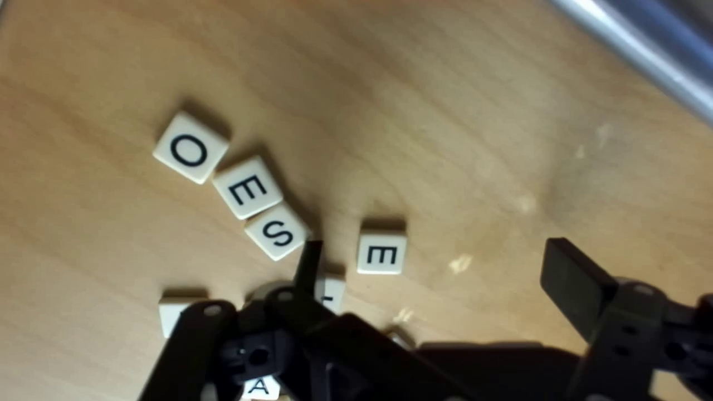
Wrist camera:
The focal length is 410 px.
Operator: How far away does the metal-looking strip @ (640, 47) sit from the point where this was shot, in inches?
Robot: 4.7 inches.
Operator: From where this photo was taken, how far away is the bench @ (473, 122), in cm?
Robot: 14.2 centimeters.
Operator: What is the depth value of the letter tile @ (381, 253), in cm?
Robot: 16.0 centimeters.
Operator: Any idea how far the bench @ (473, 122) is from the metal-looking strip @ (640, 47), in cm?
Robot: 5.1 centimeters.
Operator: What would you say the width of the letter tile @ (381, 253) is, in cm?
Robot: 1.9 centimeters.
